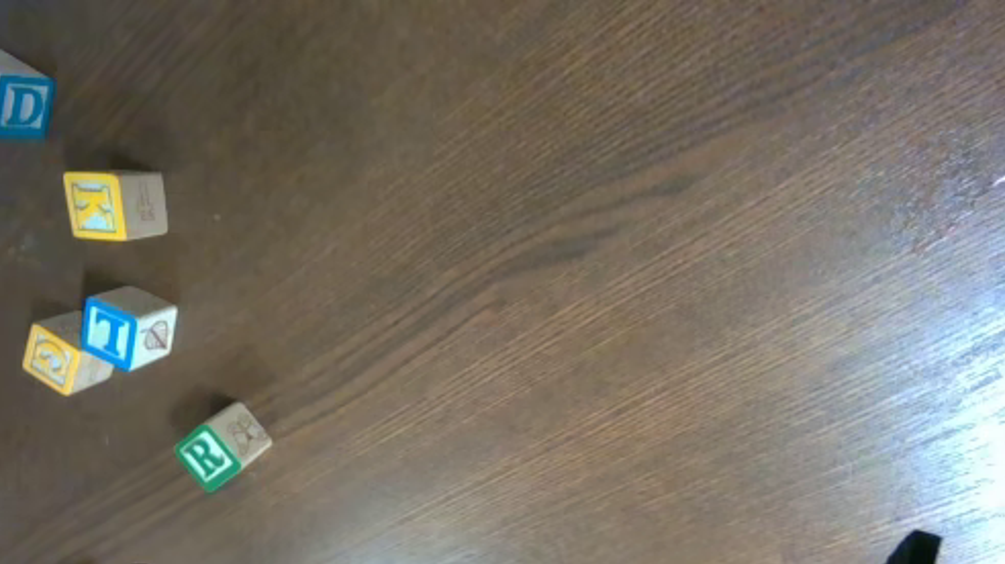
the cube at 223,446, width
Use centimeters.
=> It's about 3.0 cm across.
